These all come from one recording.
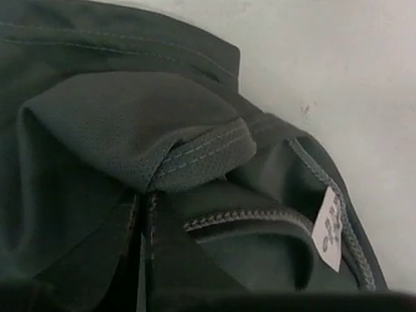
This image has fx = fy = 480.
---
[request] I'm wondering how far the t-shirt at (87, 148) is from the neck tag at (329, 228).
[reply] 12.9 cm
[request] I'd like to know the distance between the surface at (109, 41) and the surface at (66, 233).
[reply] 7.9 cm
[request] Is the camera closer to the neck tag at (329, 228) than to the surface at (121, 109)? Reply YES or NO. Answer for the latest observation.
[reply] NO
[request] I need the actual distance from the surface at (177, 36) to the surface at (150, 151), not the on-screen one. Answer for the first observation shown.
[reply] 7.7 cm
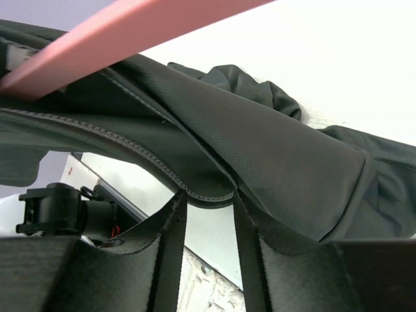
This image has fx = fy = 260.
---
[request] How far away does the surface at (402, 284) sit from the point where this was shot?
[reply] 3.1 cm
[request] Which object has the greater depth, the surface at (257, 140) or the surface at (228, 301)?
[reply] the surface at (228, 301)
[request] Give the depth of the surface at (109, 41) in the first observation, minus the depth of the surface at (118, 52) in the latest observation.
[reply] 10.3 cm
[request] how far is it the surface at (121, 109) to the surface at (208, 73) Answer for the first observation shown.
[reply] 6.7 cm
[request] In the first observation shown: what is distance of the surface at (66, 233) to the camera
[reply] 15.6 cm
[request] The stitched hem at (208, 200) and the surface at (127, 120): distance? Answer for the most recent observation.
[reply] 6.3 cm
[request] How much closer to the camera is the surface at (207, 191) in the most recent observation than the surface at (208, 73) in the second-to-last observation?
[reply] 6.1 cm
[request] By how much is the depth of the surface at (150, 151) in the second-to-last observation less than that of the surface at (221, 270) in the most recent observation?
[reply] 18.3 cm
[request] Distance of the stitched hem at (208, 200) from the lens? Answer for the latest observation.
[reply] 15.0 cm
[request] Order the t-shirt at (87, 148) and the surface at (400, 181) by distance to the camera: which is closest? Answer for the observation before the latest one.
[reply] the t-shirt at (87, 148)
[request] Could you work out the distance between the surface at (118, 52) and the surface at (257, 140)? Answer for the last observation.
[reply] 8.3 cm
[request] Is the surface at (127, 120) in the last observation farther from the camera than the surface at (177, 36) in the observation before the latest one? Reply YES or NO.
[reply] NO
